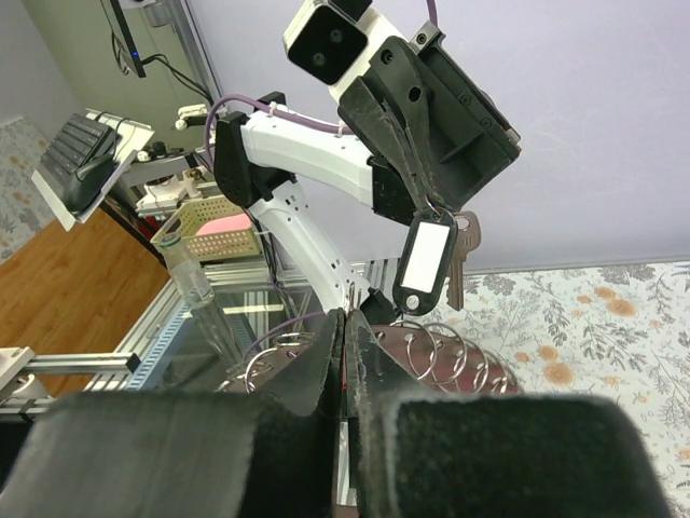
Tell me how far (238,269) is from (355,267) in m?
0.297

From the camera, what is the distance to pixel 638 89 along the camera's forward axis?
653 millimetres

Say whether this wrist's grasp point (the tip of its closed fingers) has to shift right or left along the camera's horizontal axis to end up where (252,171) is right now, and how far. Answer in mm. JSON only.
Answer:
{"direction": "left", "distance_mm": 115}

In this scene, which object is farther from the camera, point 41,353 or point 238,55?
point 41,353

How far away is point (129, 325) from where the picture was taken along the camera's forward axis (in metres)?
2.178

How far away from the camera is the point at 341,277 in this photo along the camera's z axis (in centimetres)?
57.7

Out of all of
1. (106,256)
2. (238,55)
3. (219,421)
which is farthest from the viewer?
(106,256)

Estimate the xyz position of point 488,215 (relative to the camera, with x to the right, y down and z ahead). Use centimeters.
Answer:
(27.5, -9.5, 82.6)

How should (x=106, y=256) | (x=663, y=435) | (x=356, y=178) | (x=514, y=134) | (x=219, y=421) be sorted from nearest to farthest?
(x=219, y=421)
(x=514, y=134)
(x=356, y=178)
(x=663, y=435)
(x=106, y=256)

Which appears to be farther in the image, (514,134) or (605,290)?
(605,290)

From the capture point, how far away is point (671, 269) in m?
0.728

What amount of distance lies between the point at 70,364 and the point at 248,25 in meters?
0.713

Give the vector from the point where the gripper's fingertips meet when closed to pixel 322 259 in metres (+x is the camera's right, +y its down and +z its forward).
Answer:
(-0.034, -0.024, 0.416)

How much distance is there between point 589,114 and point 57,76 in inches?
104.71

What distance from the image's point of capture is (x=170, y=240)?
84.7cm

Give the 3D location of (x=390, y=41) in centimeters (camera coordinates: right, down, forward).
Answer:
(2.4, -12.5, 23.6)

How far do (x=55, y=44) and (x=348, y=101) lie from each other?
273.6 centimetres

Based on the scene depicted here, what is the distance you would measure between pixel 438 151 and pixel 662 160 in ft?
2.295

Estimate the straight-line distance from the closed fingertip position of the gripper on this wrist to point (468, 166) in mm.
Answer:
131

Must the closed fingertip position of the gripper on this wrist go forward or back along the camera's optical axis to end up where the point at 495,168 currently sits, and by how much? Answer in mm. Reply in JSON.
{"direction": "forward", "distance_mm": 88}

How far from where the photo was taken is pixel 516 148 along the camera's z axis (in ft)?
0.779

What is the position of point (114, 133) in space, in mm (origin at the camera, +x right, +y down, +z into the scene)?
(-386, -215, 689)

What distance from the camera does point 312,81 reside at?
71.9 centimetres

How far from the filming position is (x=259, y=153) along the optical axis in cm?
47.7

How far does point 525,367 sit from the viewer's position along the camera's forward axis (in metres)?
0.629

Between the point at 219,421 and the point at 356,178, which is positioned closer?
the point at 219,421

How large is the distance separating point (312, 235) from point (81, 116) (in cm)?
63.1
